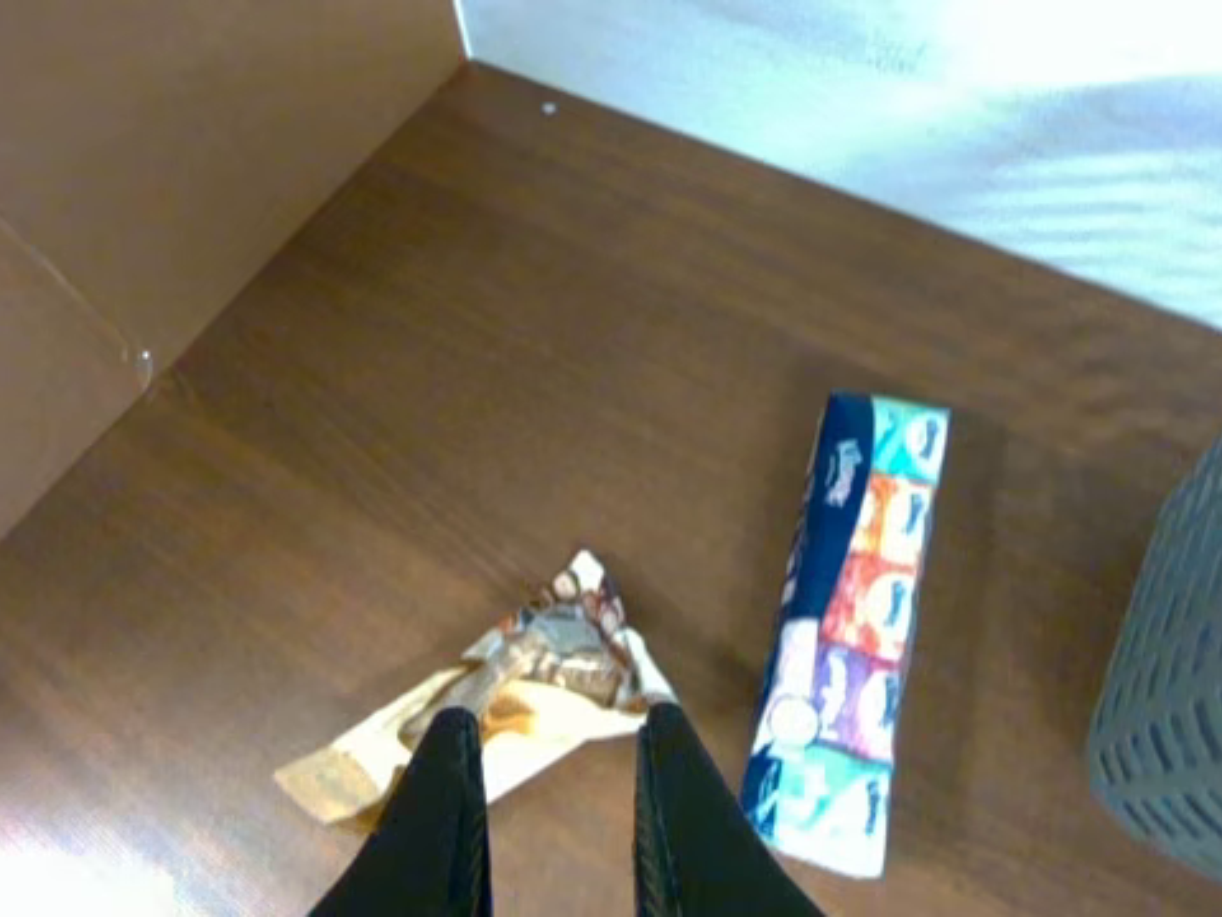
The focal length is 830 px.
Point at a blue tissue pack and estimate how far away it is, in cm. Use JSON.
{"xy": [851, 625], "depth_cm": 44.9}
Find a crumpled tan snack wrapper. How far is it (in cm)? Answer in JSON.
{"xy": [525, 676], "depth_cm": 46.0}
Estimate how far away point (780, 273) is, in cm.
63.3
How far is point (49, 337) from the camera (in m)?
0.548
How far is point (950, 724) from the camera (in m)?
0.473
